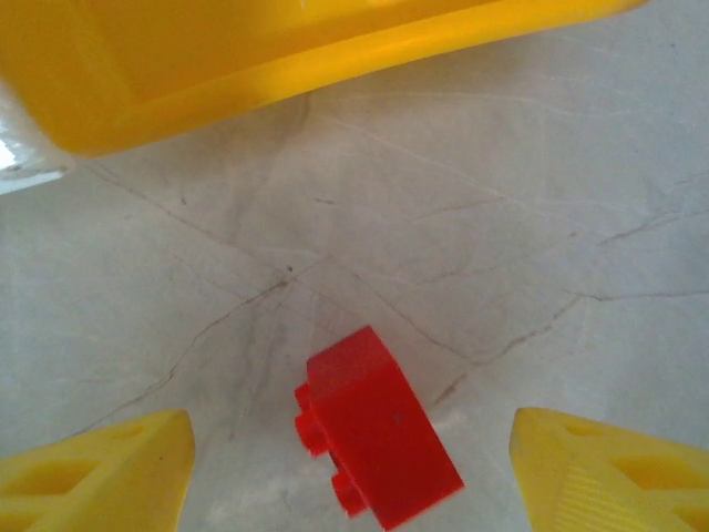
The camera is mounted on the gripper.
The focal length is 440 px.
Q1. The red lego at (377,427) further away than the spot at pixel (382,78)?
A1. no

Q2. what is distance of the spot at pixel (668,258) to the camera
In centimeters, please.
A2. roughly 12.4 centimeters

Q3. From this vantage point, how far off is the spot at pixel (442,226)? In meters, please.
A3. roughly 0.114 meters

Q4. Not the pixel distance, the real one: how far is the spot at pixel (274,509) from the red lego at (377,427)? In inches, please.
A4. roughly 2.1 inches

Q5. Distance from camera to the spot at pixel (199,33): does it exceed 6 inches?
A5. no

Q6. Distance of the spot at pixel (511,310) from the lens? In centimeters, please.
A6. roughly 11.9 centimeters

